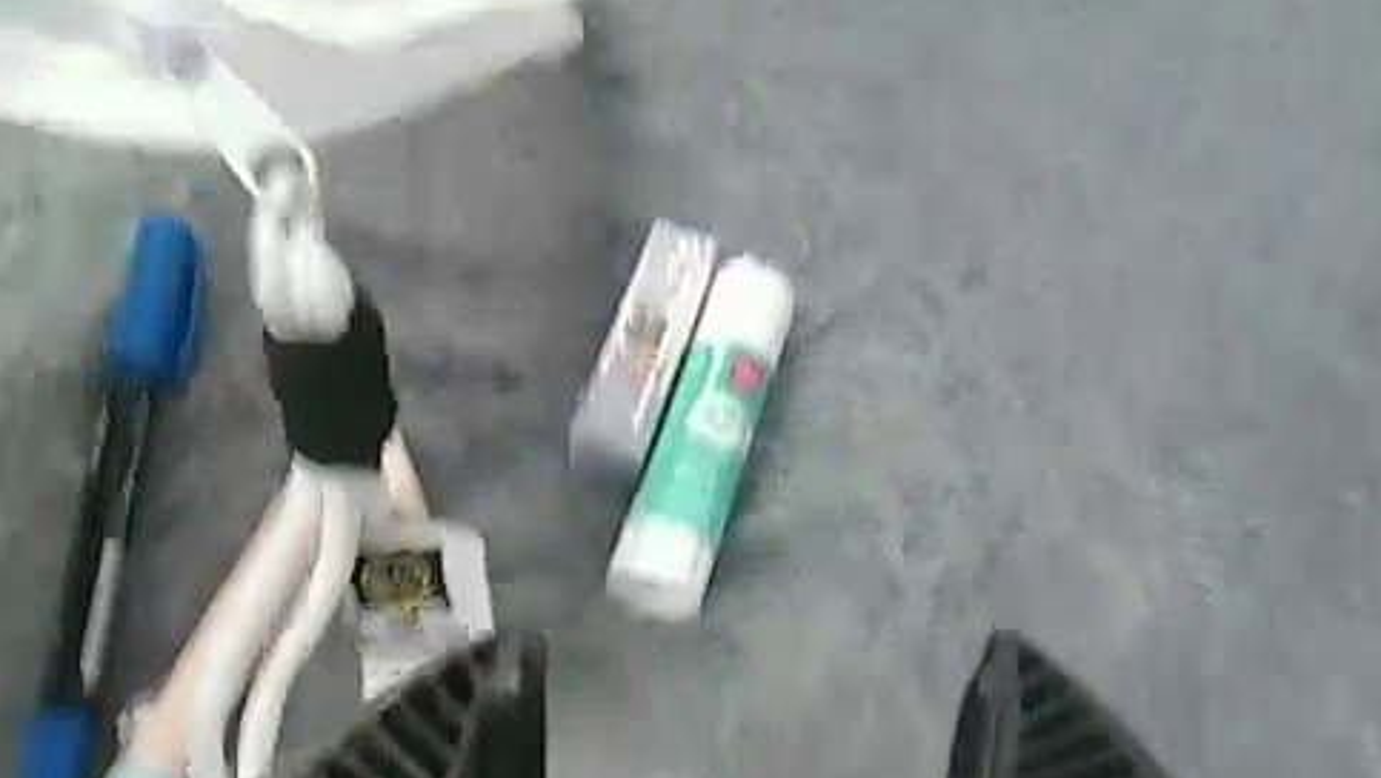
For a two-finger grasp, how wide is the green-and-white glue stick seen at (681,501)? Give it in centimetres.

Roughly 1.9 centimetres.

